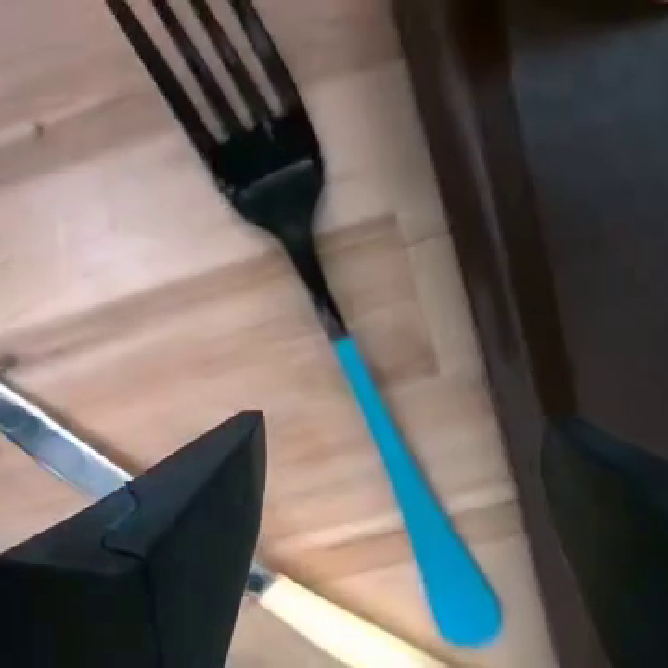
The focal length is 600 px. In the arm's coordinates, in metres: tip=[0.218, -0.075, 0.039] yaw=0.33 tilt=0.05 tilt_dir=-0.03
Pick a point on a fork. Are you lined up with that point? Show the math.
Fork: pixel (316, 295)
Where the gripper would land: (389, 349)
Offset right in the image ≈ -0.018 m
Offset up in the image ≈ 0.016 m
Image right, in the arm's axes = (cos(yaw), sin(yaw)) = (cos(0.33), sin(0.33)) = (0.946, 0.324)
Image up, in the arm's axes = (-sin(yaw), cos(yaw)) = (-0.324, 0.946)
Move = offset right × image right + offset up × image up = -0.018 × (0.946, 0.324) + 0.016 × (-0.324, 0.946) = (-0.022, 0.009) m
Target = tip + move = (0.218, -0.075) + (-0.022, 0.009) = (0.196, -0.066) m
Distance to move = √((-0.022)² + 0.009²) = 0.024 m
Lined up (within 0.02 m)? 0.024 ≥ 0.02, so no
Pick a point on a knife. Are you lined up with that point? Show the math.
Knife: pixel (36, 431)
Where the gripper would land: (389, 349)
Offset right in the image ≈ -0.096 m
Offset up in the image ≈ -0.023 m
Image right, in the arm's axes = (cos(yaw), sin(yaw)) = (cos(0.33), sin(0.33)) = (0.946, 0.324)
Image up, in the arm's axes = (-sin(yaw), cos(yaw)) = (-0.324, 0.946)
Move = offset right × image right + offset up × image up = -0.096 × (0.946, 0.324) + (-0.023) × (-0.324, 0.946) = (-0.083, -0.053) m
Target = tip + move = (0.218, -0.075) + (-0.083, -0.053) = (0.135, -0.128) m
Distance to move = √((-0.083)² + (-0.053)²) = 0.098 m
Lined up (within 0.02 m)? 0.098 ≥ 0.02, so no
